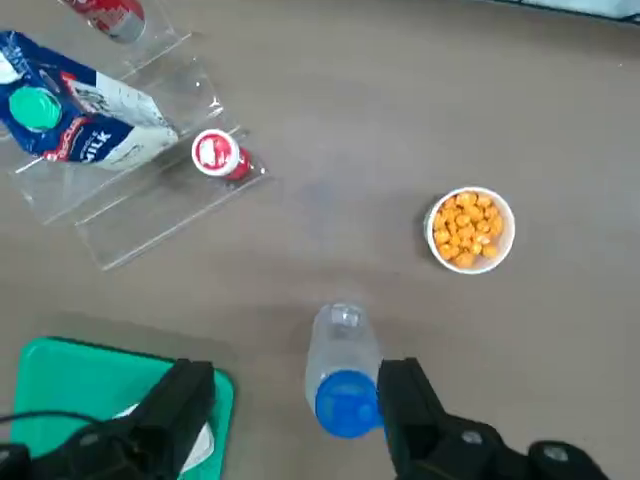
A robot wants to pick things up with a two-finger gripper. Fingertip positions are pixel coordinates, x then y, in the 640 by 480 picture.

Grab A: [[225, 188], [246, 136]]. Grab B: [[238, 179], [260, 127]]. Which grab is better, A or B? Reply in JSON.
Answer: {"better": "A", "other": "slips"}

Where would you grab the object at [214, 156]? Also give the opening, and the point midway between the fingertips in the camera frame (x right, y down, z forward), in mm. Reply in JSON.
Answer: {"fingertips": [[211, 182], [232, 129]], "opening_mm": 74, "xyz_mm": [-130, -113, 498]}

